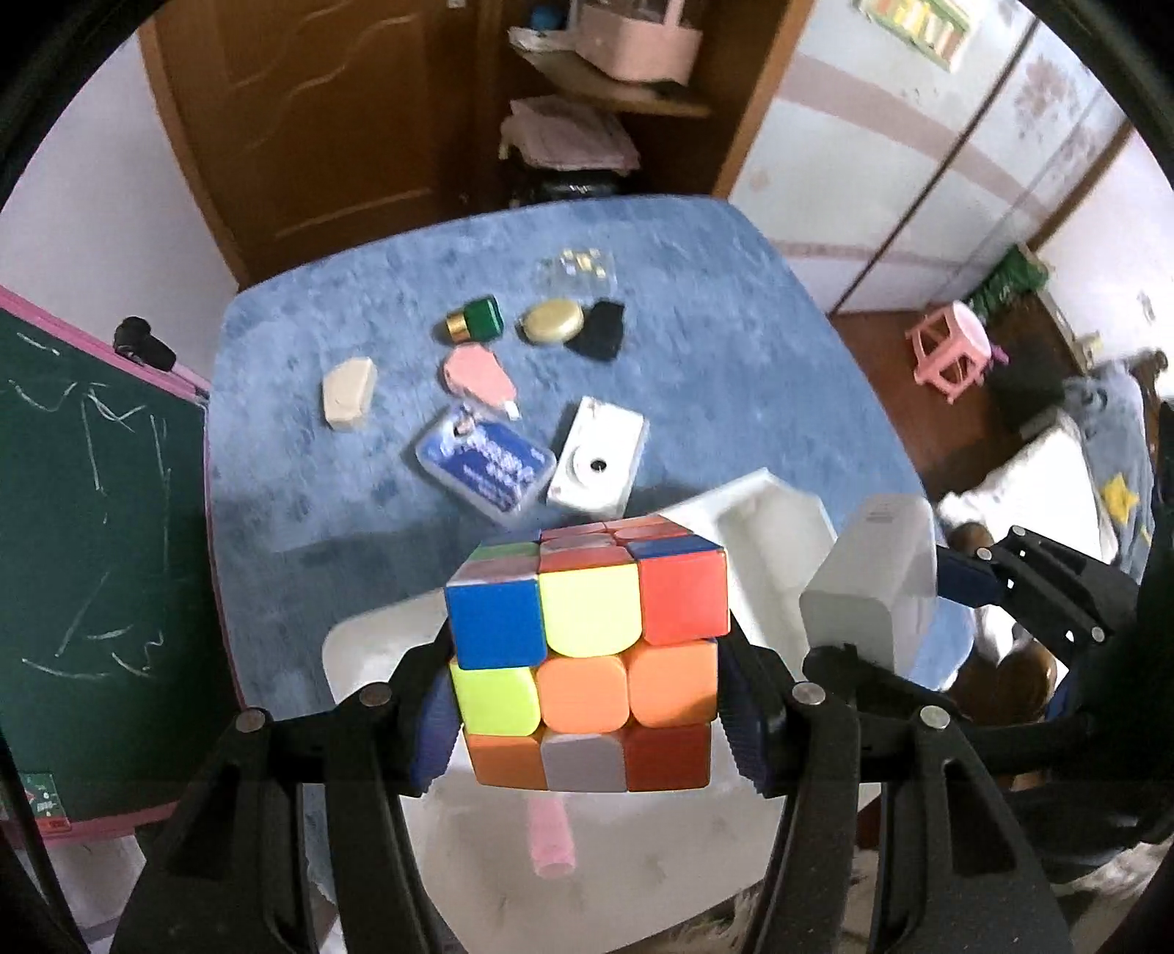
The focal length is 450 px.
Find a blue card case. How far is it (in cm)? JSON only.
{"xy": [485, 467], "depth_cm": 30.3}
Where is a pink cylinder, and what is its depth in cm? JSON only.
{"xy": [551, 837], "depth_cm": 17.8}
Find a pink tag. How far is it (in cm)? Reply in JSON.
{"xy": [474, 375], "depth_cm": 34.7}
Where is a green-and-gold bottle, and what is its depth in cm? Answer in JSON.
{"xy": [474, 321], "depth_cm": 34.4}
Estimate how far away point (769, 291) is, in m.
0.452
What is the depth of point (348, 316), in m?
0.367
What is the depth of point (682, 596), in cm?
8.4
